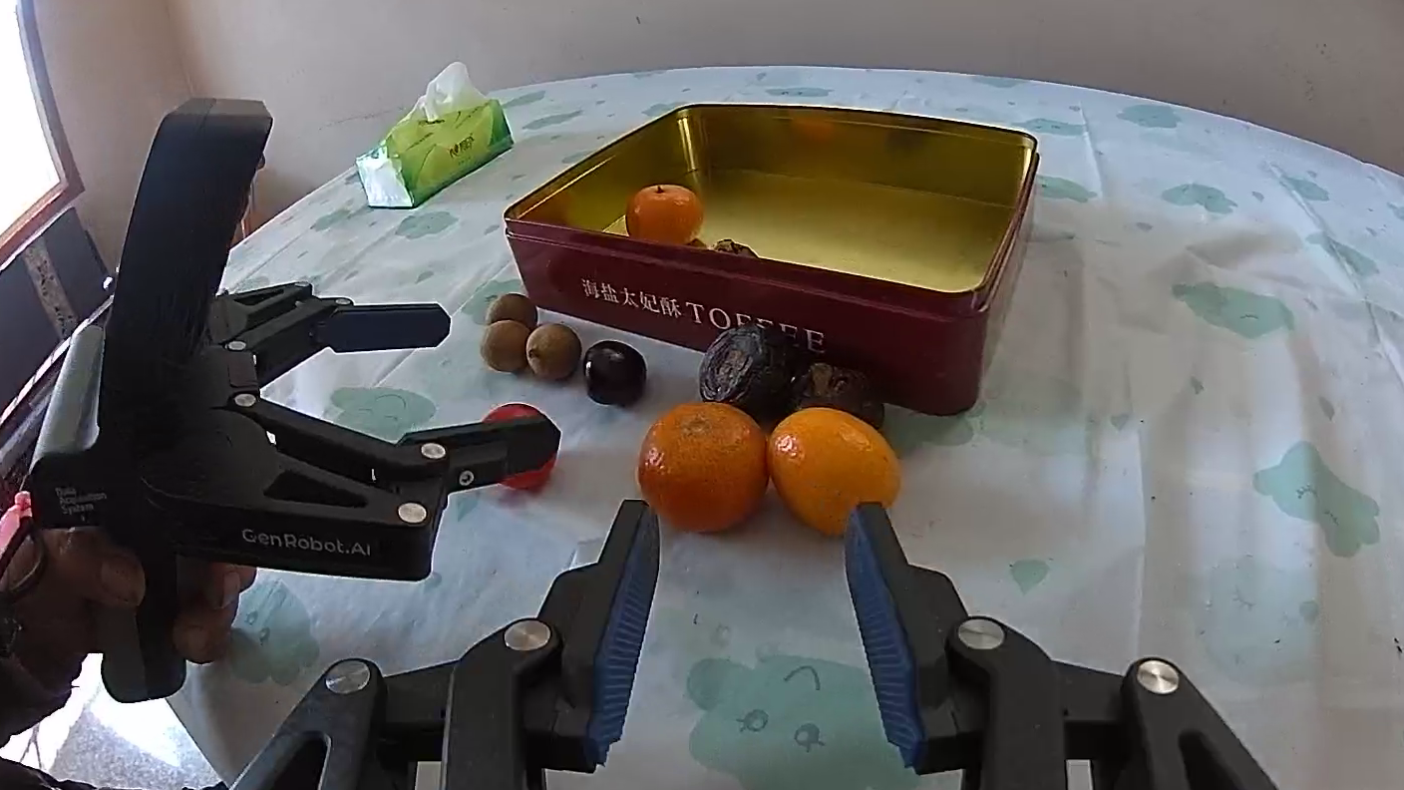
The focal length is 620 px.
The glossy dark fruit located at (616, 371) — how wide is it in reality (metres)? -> approx. 0.025 m
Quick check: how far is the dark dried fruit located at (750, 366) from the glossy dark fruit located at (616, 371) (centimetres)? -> approx. 5.8 cm
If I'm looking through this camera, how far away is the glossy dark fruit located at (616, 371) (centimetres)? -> approx. 23.6 cm
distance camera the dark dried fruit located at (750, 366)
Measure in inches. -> approx. 8.3 in
